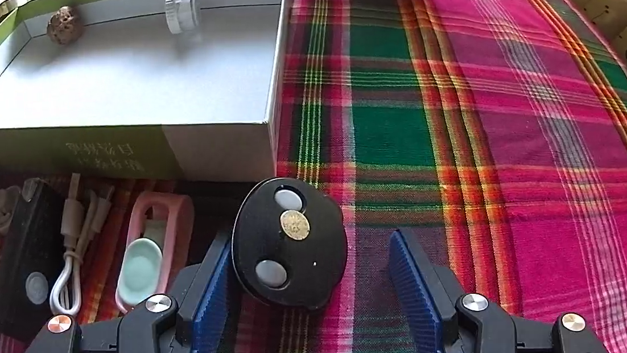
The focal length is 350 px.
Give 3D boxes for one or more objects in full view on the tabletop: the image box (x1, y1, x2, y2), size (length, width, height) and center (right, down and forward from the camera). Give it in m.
- black round device: [232, 178, 347, 310], [0.039, 0.034, 0.025], [-0.007, 0.024, 0.114] m

